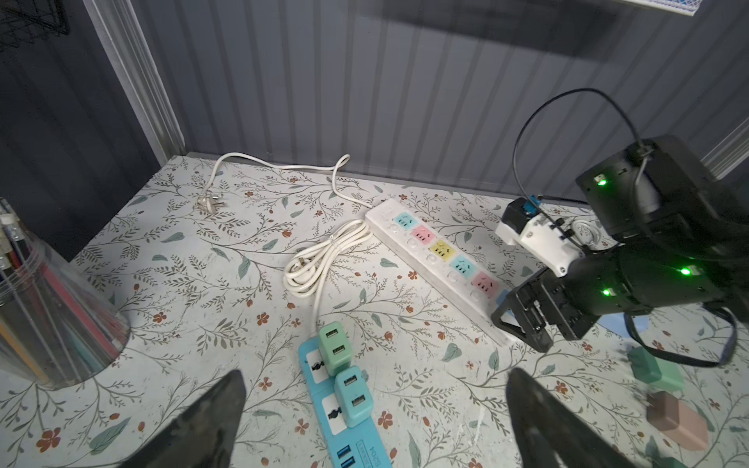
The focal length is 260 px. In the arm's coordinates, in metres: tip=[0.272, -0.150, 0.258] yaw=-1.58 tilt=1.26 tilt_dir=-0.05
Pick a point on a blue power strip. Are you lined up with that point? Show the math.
Blue power strip: at (365, 447)
Going straight down, the gripper lands: below the picture
Offset right in the picture ≈ 0.022 m
Offset up in the picture ≈ 0.015 m
Picture right, in the arm's axes = (cos(yaw), sin(yaw)) = (cos(-1.58), sin(-1.58)) = (-0.009, -1.000)
Picture up, in the arm's axes = (-sin(yaw), cos(yaw)) = (1.000, -0.009)
Move = offset right × picture right + offset up × picture up = 0.022 × (-0.009, -1.000) + 0.015 × (1.000, -0.009) = (0.015, -0.022) m
Target = tip + move = (0.272, -0.150) + (0.015, -0.022) = (0.287, -0.172) m
Length of the move = √(0.015² + (-0.022)²) = 0.027 m
Lined up (within 0.02 m)? 0.027 ≥ 0.02, so no
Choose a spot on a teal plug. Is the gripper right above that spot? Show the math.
Teal plug: at (353, 395)
Going straight down, the gripper lands: below the picture
Offset right in the picture ≈ 0.006 m
Offset up in the picture ≈ 0.046 m
Picture right, in the arm's axes = (cos(yaw), sin(yaw)) = (cos(-1.58), sin(-1.58)) = (-0.009, -1.000)
Picture up, in the arm's axes = (-sin(yaw), cos(yaw)) = (1.000, -0.009)
Move = offset right × picture right + offset up × picture up = 0.006 × (-0.009, -1.000) + 0.046 × (1.000, -0.009) = (0.046, -0.006) m
Target = tip + move = (0.272, -0.150) + (0.046, -0.006) = (0.318, -0.156) m
Length of the move = √(0.046² + (-0.006)²) = 0.046 m
Lined up (within 0.02 m)? 0.046 ≥ 0.02, so no
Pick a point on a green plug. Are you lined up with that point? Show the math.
Green plug: at (332, 348)
Going straight down, the gripper lands: below the picture
Offset right in the picture ≈ -0.018 m
Offset up in the picture ≈ 0.085 m
Picture right, in the arm's axes = (cos(yaw), sin(yaw)) = (cos(-1.58), sin(-1.58)) = (-0.009, -1.000)
Picture up, in the arm's axes = (-sin(yaw), cos(yaw)) = (1.000, -0.009)
Move = offset right × picture right + offset up × picture up = -0.018 × (-0.009, -1.000) + 0.085 × (1.000, -0.009) = (0.085, 0.017) m
Target = tip + move = (0.272, -0.150) + (0.085, 0.017) = (0.357, -0.133) m
Length of the move = √(0.085² + 0.017²) = 0.087 m
Lined up (within 0.02 m)? 0.087 ≥ 0.02, so no
